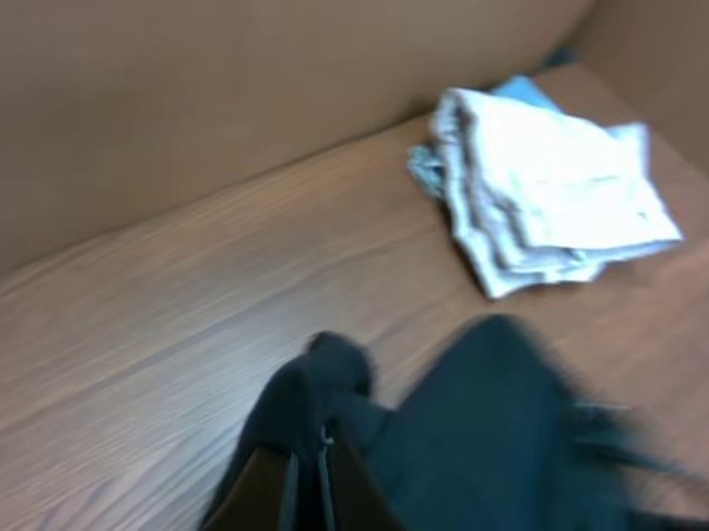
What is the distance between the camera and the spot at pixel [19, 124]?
0.347 m.
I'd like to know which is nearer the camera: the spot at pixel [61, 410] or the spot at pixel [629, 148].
The spot at pixel [61, 410].
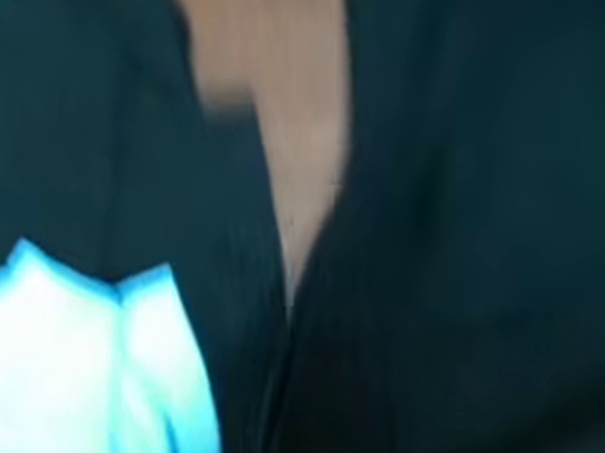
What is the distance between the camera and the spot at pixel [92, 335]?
0.397 m.
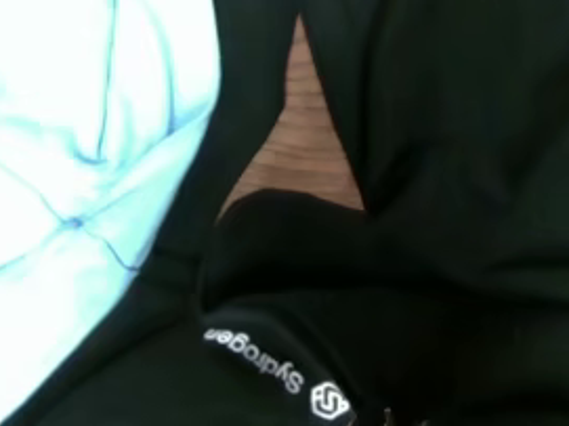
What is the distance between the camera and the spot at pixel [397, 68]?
0.304 m.
